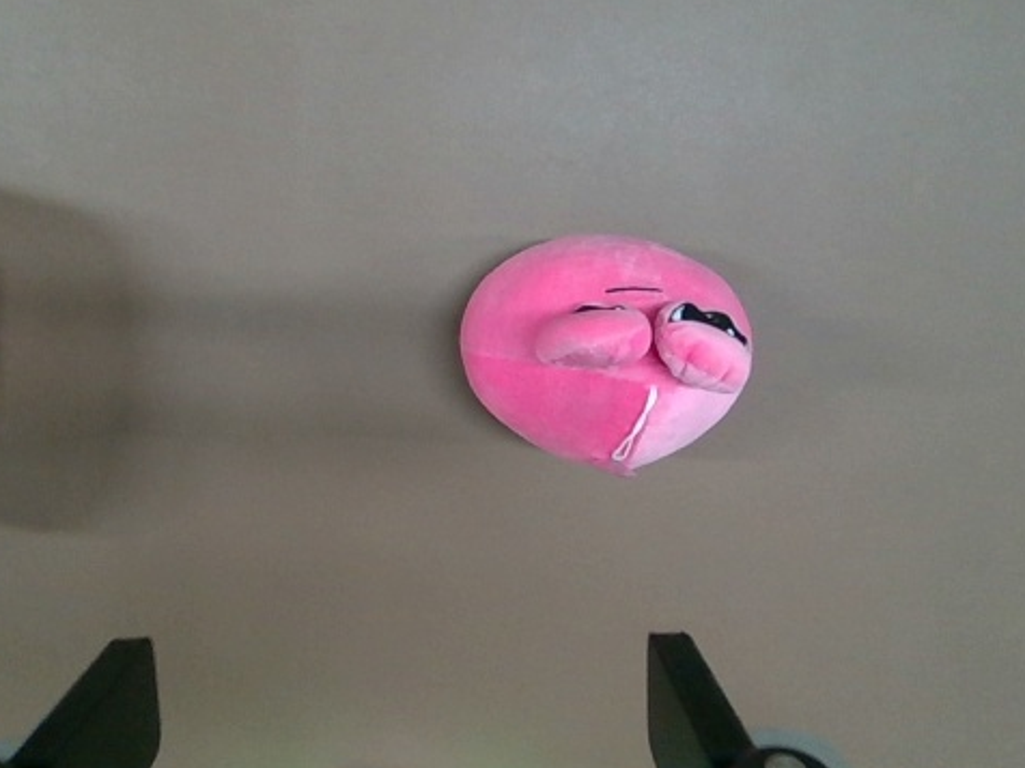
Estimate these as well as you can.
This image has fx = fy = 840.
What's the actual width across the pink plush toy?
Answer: 17.8cm
